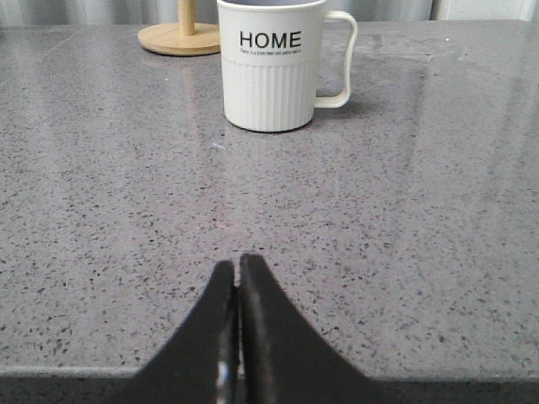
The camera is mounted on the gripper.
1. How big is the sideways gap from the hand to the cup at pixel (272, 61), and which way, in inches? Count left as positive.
-1.0
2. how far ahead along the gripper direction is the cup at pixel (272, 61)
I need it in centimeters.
23.1
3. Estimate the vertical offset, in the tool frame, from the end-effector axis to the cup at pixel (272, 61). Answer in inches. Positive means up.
1.1
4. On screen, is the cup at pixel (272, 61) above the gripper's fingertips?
yes
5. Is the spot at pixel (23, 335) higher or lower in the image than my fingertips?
lower
